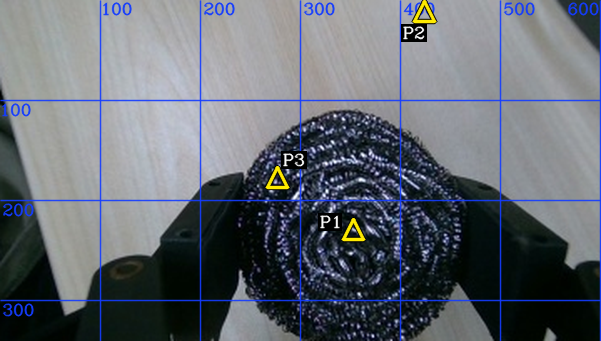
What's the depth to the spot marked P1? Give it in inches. 2.9 inches
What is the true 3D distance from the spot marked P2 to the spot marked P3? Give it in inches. 4.5 inches
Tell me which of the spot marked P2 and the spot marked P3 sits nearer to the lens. The spot marked P3
